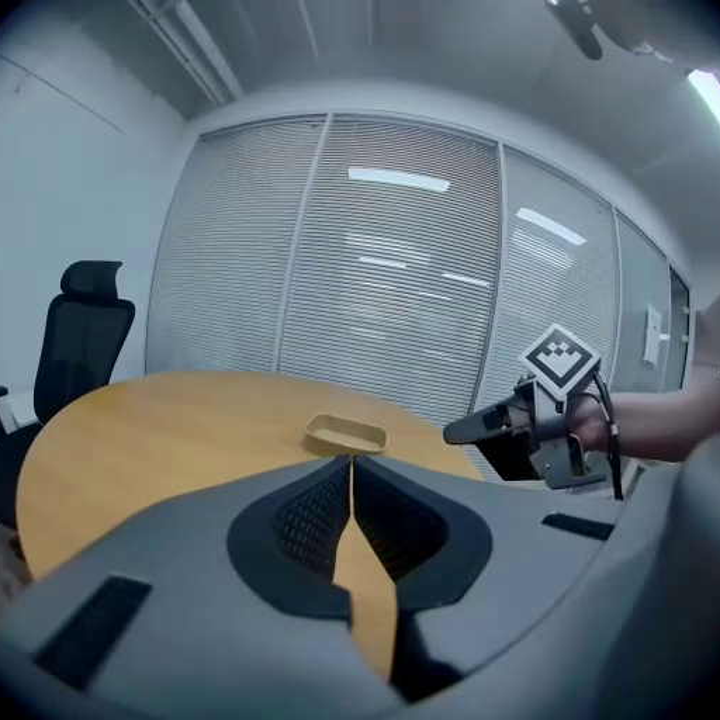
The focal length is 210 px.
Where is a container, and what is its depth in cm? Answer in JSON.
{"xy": [345, 432], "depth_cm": 55.2}
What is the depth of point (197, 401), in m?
0.541
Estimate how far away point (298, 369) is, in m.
1.209
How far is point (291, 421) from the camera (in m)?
0.574
